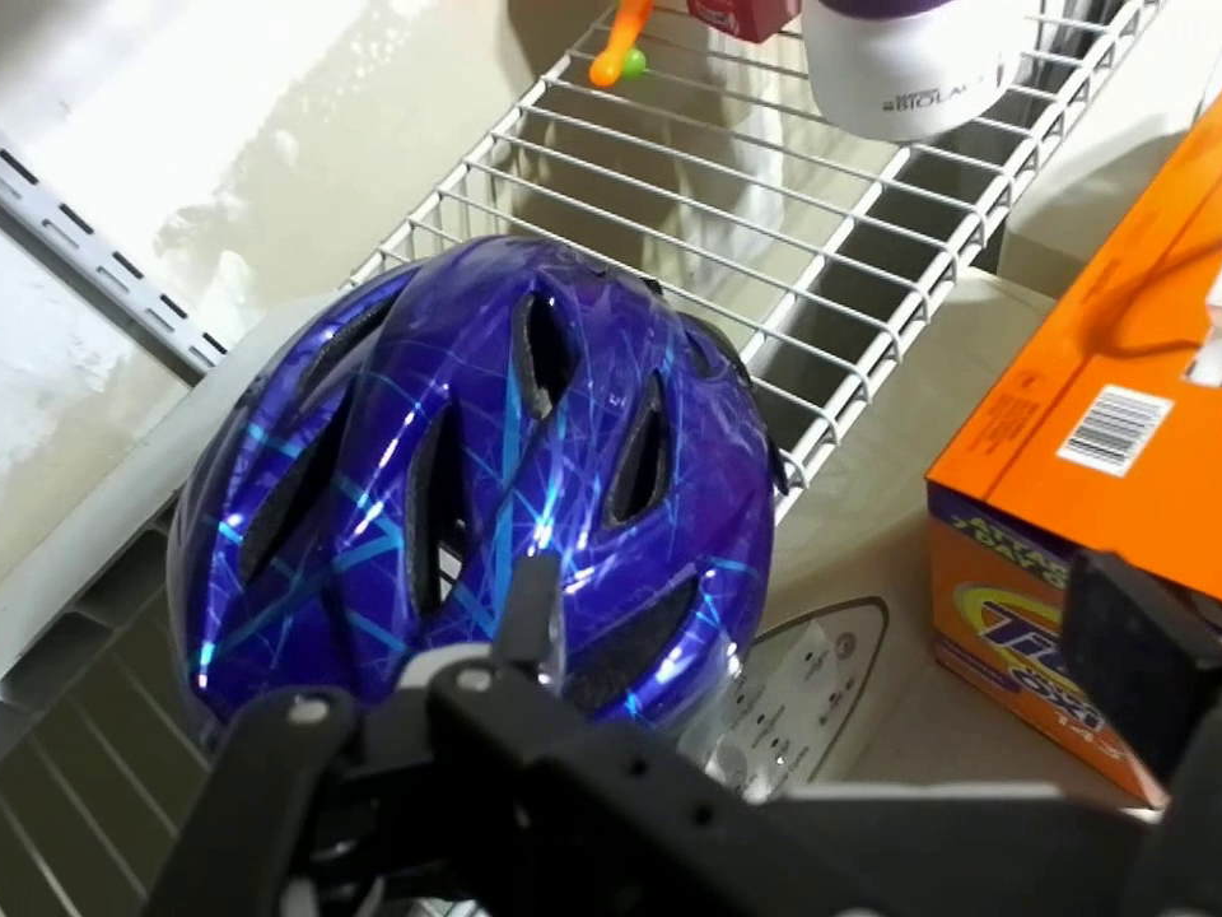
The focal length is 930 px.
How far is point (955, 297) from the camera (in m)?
0.696
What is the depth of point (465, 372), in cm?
27.8
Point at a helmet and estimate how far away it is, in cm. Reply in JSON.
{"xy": [494, 432], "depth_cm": 27.1}
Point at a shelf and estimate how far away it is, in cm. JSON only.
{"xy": [941, 266], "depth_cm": 42.3}
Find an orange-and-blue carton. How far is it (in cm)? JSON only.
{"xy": [1209, 345], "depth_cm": 37.7}
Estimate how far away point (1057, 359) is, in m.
0.409
